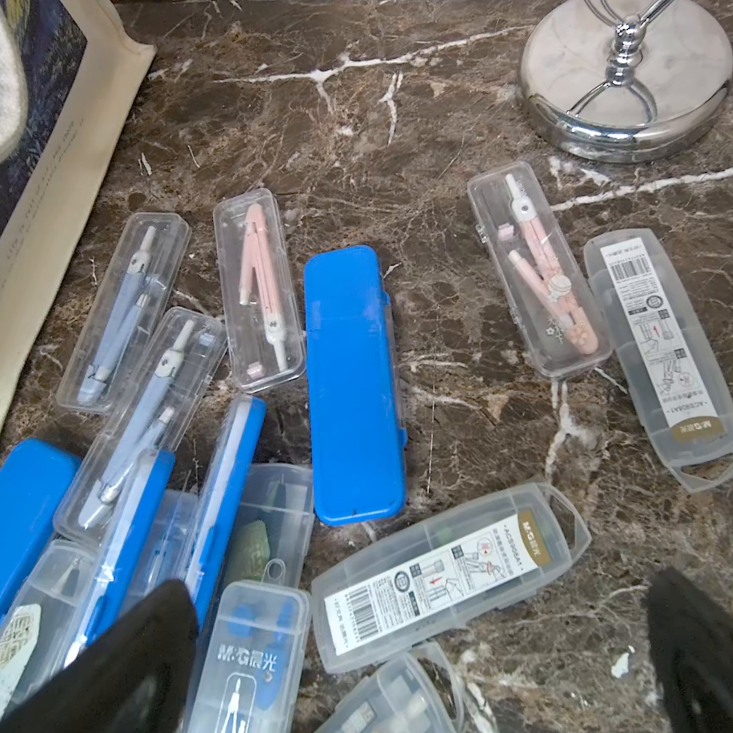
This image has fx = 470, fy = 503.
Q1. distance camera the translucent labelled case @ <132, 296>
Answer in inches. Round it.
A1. ~13 inches

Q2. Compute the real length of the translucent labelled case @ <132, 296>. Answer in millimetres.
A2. ~139 millimetres

